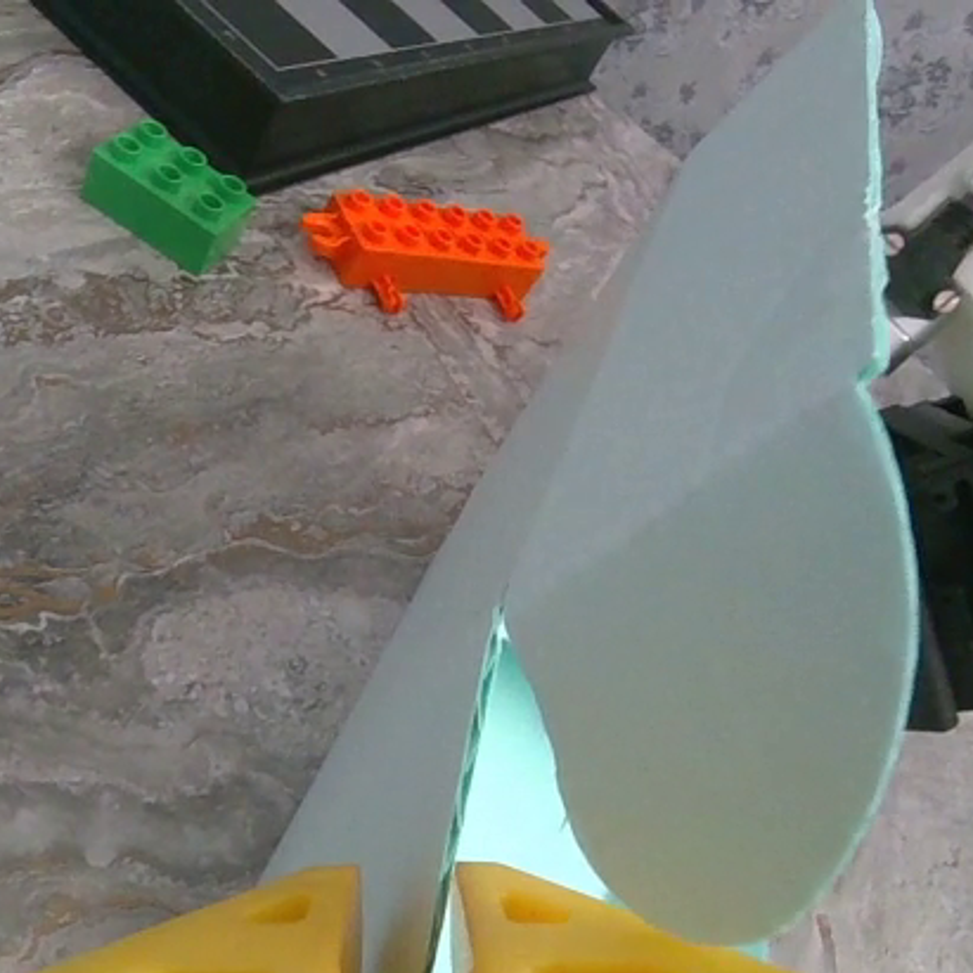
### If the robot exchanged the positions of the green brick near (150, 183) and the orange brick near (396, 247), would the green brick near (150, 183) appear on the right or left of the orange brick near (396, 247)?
right

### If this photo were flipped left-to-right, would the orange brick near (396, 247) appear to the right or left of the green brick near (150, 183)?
left

